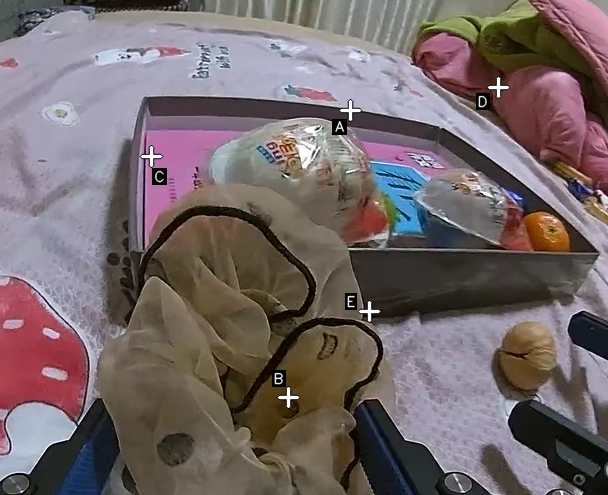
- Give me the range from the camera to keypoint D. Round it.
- Approximately 81 centimetres.
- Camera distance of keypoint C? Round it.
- Approximately 25 centimetres.
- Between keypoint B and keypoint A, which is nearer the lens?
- That would be keypoint B.
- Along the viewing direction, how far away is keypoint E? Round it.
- It's roughly 16 centimetres from the lens.
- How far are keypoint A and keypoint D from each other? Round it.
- My estimate is 69 centimetres.
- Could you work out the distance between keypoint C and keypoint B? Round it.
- Roughly 21 centimetres in a straight line.
